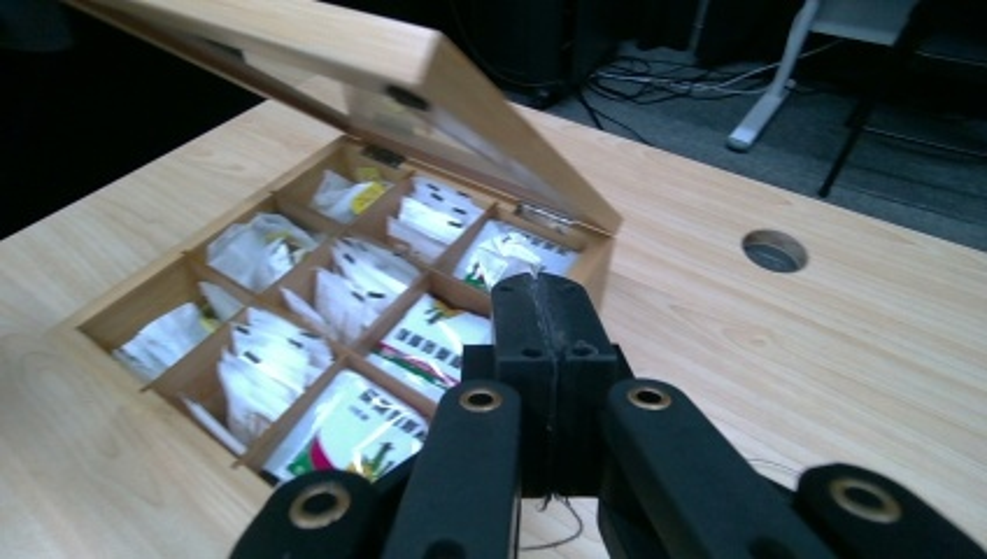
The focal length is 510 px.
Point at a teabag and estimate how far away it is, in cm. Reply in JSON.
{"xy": [415, 355], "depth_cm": 26.3}
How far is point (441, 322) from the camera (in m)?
0.274
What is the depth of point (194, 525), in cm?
27.2
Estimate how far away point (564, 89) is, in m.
1.783
